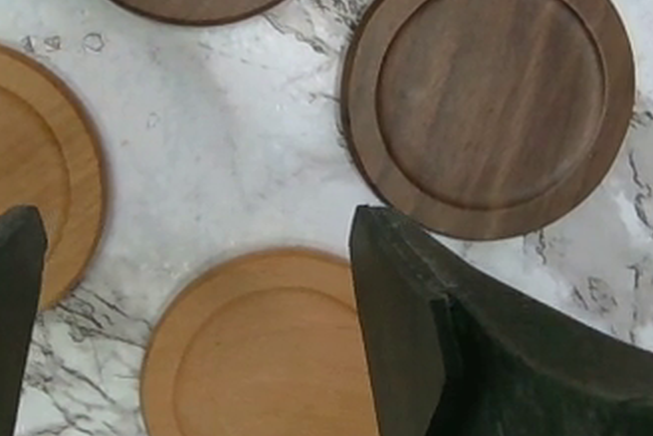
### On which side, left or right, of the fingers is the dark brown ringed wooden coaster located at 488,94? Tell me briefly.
The dark brown ringed wooden coaster located at 488,94 lies to the gripper's right.

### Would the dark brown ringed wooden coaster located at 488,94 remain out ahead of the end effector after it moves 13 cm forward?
no

